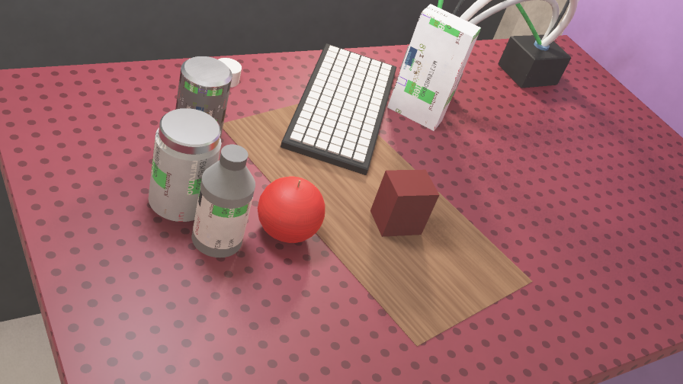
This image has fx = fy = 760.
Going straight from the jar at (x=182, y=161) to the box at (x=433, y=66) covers 46.4 cm.
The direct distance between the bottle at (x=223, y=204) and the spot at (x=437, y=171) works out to 40.6 cm.
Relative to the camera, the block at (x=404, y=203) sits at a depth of 97.0 cm.
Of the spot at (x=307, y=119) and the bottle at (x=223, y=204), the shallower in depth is the bottle at (x=223, y=204).
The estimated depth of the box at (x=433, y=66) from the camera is 115.9 cm.
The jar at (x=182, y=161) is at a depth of 86.4 cm.
